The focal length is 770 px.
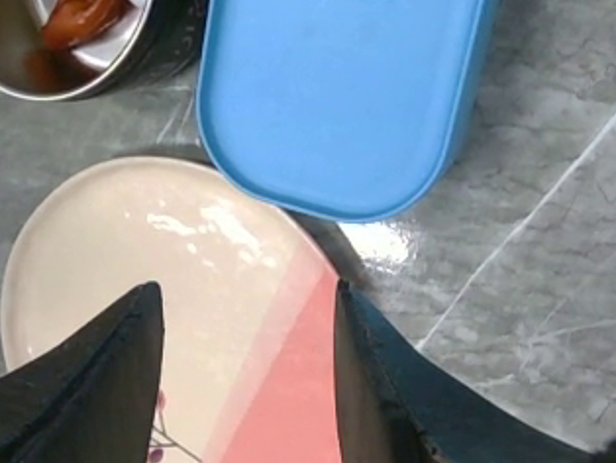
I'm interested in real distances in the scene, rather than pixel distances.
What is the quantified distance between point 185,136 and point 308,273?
0.295ft

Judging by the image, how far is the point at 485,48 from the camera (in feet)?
0.956

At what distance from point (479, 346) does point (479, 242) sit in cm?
4.7

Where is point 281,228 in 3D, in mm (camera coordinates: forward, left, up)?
(349, 12, 2)

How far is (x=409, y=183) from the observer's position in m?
0.284

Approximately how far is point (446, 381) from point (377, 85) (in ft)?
0.644

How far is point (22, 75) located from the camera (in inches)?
13.39

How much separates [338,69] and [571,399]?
0.172m

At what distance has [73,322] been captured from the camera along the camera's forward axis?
40.9cm

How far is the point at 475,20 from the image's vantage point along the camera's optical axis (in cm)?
26.2

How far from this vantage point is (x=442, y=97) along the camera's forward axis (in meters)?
0.274

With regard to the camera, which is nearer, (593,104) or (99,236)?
(593,104)

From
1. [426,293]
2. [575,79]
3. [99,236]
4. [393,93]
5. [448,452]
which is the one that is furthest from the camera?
[99,236]

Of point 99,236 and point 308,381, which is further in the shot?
point 99,236

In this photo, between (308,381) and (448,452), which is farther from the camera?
(308,381)

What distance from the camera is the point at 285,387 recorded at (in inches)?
14.65

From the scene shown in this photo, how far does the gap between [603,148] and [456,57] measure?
0.080 meters

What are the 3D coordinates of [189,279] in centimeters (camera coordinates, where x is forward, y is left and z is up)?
(37.9, 5.8, -2.3)

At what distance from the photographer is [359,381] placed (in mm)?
104

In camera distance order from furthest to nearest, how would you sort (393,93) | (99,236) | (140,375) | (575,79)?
(99,236) > (575,79) > (393,93) > (140,375)

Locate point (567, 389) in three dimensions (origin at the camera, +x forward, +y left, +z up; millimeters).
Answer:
(334, -110, -67)

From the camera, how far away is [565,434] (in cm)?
33.8

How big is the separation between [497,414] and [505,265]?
0.250m
